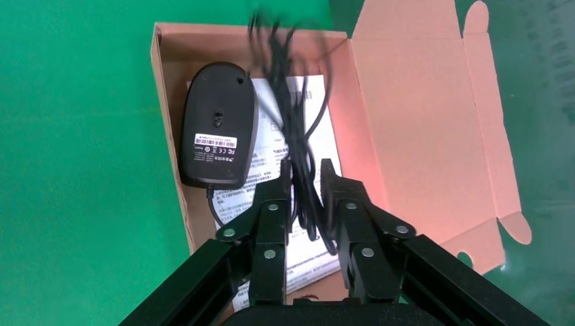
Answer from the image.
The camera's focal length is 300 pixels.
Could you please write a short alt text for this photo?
A black gripper holds a bundled black cable over an open cardboard box on a green surface.
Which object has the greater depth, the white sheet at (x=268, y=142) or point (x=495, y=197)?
point (x=495, y=197)
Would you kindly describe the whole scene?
An open brown cardboard box lies on a green surface, with its lid folded out to the right. Inside are a black rounded device with a white label on it and a white sheet of printed paper. In front of the box, a black gripper reaches in from the bottom of the view with a bundle of black cable between its jaws.
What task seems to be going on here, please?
Packing or unpacking a cable
